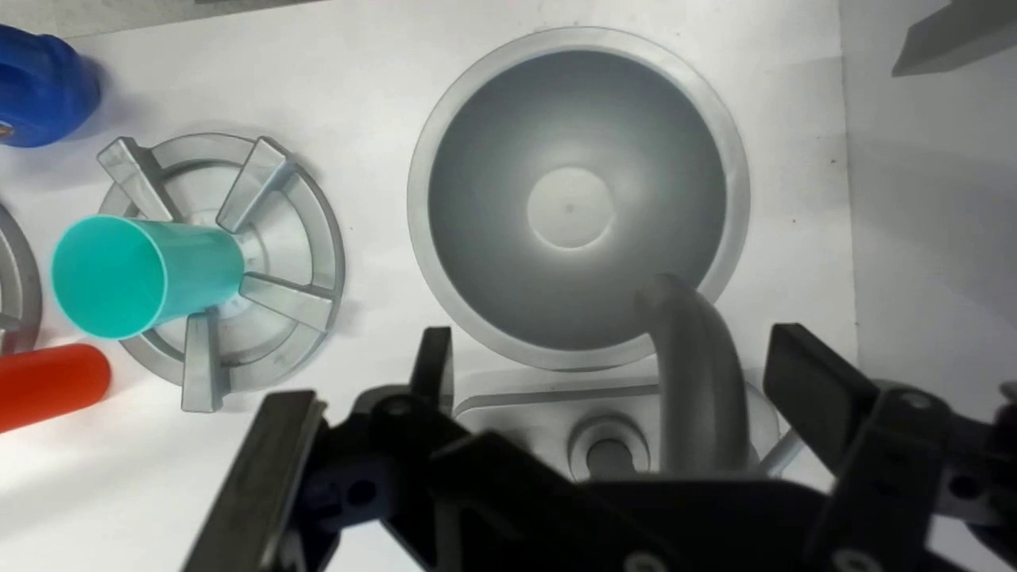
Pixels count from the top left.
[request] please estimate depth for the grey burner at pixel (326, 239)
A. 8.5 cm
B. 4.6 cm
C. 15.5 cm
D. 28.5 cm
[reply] D.
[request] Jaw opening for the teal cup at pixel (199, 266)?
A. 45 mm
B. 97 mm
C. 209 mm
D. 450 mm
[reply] A.
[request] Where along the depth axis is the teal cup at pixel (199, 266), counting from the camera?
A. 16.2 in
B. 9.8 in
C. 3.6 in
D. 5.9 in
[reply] B.
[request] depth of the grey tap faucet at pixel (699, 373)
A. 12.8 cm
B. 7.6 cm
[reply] A.
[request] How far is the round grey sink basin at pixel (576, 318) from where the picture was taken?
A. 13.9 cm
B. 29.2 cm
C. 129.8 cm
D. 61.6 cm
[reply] B.
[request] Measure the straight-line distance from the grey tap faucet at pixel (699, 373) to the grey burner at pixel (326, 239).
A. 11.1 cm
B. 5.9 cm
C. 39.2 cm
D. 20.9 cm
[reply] D.
